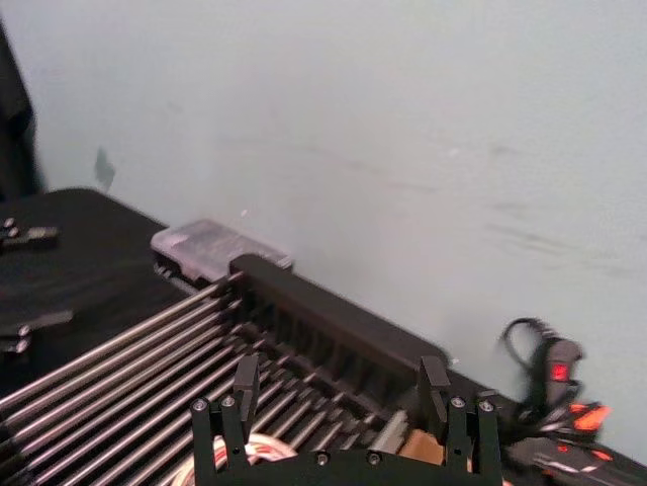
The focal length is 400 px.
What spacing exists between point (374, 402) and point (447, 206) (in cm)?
17.4

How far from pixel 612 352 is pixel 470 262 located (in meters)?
0.12

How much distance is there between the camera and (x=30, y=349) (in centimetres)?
24.9

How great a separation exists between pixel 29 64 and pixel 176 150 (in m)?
0.44

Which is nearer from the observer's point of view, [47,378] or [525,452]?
[47,378]

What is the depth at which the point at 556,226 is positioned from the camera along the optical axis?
0.954 ft

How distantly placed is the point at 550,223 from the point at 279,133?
272mm

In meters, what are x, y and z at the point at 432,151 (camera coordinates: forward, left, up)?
(0.328, -0.088, 0.081)

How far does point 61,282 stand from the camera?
1.559 feet

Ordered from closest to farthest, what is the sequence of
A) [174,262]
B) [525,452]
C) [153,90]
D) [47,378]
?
[47,378] < [525,452] < [174,262] < [153,90]

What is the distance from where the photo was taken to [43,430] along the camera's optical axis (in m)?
0.27

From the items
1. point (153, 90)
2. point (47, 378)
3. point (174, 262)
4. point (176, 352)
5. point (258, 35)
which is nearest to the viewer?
point (47, 378)

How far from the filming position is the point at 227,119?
1.521ft

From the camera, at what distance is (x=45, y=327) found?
0.25m

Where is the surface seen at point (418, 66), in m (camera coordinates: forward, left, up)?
(0.312, -0.072, 0.144)

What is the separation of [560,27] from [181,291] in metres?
0.44

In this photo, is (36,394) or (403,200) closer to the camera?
(36,394)

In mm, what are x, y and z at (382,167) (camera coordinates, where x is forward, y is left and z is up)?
(362, -51, 74)

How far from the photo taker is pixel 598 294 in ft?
0.95

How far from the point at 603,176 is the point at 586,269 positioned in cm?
6.9

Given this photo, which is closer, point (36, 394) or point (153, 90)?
point (36, 394)

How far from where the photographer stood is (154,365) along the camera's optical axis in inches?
13.22

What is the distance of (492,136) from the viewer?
296 millimetres
